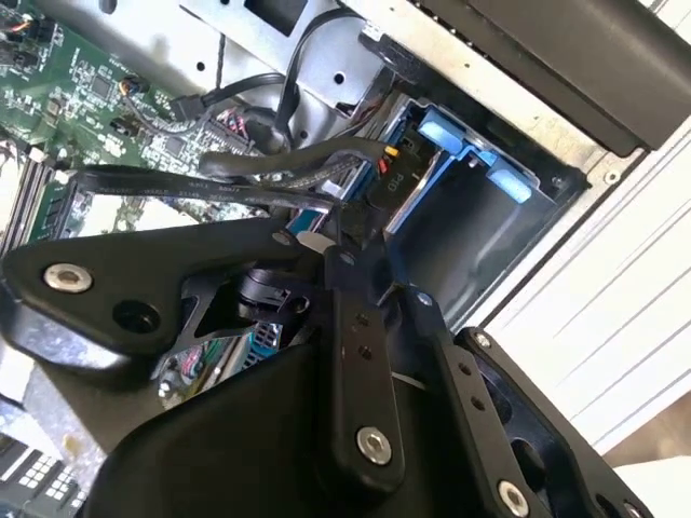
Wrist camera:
I'd like the distance from the camera to the spot at (209, 100).
(A) 6.0 cm
(B) 26.6 cm
(C) 12.6 cm
B

does the spot at (227, 285) sit closer to the lens than the spot at (428, 29) does
(A) No
(B) Yes
B

Give the 3D distance separating the spot at (497, 81) and the spot at (227, 285).
(A) 5.9 cm
(B) 10.2 cm
(C) 3.4 cm
B

What is the true 3D distance from the spot at (489, 288) to the spot at (209, 100)?
(A) 4.5 cm
(B) 43.7 cm
(C) 20.4 cm
(D) 9.5 cm
C

What's the distance to the spot at (497, 81) from the camera position?
(A) 13.2 cm
(B) 8.1 cm
(C) 21.4 cm
A

How far from the camera would you say the spot at (489, 288) is?
(A) 17.1 cm
(B) 10.5 cm
A

What's the difference between how far the spot at (635, 274) is and how far the spot at (425, 338) is from the camera?
(A) 23.1 cm
(B) 13.0 cm
(C) 4.1 cm
(D) 7.3 cm
A

